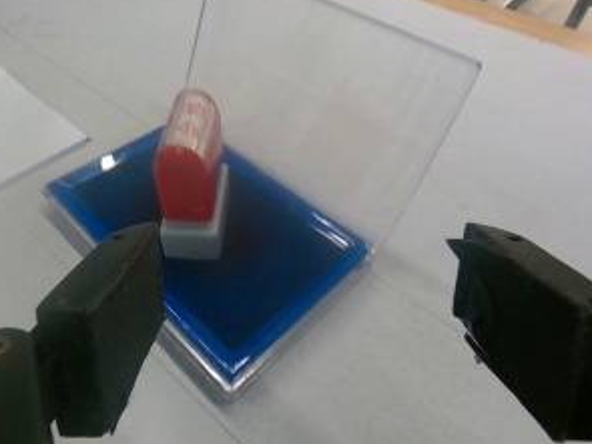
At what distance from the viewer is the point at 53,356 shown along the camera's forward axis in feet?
0.21

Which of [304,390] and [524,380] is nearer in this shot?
[524,380]

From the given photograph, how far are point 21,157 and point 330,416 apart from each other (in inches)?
8.33

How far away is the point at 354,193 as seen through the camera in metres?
0.22

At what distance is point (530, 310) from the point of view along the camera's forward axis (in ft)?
0.26

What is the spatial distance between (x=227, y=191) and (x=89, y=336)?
142 millimetres

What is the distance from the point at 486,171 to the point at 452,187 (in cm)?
2.7

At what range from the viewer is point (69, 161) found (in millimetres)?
236

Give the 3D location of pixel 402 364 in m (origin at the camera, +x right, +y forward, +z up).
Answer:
(0.042, 0.175, -0.056)

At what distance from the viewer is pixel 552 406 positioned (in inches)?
2.96

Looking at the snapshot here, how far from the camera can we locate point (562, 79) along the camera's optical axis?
0.33 m

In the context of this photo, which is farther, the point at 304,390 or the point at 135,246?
the point at 304,390

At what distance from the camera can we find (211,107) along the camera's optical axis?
16.8 cm

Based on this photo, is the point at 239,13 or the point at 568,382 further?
the point at 239,13

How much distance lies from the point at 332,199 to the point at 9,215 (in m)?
0.16

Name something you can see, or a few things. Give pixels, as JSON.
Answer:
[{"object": "clear lid", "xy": [328, 107]}]

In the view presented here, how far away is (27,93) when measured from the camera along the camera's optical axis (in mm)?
274

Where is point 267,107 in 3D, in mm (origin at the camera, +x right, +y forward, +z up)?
(-15, 227, 60)
